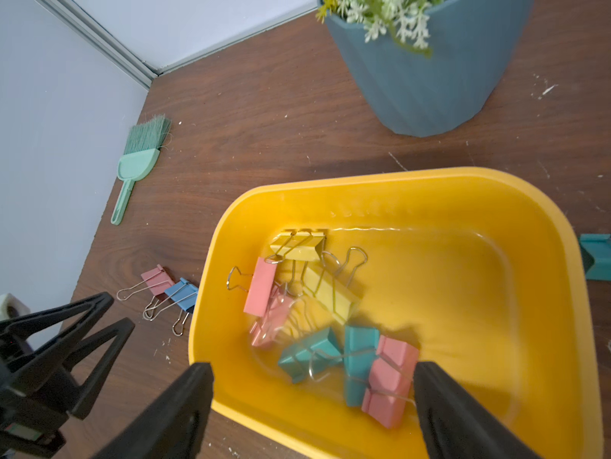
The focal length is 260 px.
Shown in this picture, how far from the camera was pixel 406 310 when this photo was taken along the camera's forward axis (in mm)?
206

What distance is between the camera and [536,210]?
5.42 inches

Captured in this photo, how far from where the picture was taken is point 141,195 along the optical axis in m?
0.465

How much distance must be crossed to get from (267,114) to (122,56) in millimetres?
410

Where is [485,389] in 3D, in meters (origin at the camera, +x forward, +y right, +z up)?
(0.168, 0.118, -0.098)

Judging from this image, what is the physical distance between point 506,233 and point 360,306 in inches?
4.58

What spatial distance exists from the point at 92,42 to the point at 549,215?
73.9 centimetres

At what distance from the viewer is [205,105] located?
1.527ft

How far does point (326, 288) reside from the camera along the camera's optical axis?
224 millimetres

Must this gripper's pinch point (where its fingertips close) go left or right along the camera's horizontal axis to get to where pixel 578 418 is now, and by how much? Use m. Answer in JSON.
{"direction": "right", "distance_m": 0.115}

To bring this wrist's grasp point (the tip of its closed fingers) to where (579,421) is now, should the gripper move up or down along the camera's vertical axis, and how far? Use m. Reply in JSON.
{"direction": "down", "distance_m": 0.024}

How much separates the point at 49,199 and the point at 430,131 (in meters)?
0.612

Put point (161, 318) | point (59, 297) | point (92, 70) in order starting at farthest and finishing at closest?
point (92, 70) > point (59, 297) > point (161, 318)

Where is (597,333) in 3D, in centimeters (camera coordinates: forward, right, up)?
(15.7, 17.8, -5.9)

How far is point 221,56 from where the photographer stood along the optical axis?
499 millimetres

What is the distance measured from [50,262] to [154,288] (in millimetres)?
287

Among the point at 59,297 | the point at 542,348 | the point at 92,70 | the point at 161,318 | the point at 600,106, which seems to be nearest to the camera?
the point at 542,348

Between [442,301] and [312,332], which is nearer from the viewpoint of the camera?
[442,301]

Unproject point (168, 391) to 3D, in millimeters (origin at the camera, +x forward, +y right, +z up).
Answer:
(74, -40, -44)

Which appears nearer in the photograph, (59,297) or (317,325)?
(317,325)

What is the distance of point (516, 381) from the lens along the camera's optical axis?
16.2 centimetres

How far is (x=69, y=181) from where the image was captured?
476 millimetres

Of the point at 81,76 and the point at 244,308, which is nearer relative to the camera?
the point at 244,308

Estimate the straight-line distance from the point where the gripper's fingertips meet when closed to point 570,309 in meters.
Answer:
0.128

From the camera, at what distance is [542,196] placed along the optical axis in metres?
0.136

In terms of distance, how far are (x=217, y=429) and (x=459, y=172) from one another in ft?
0.969

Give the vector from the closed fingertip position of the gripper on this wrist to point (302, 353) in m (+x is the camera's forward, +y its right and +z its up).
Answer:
(0.118, -0.002, -0.044)
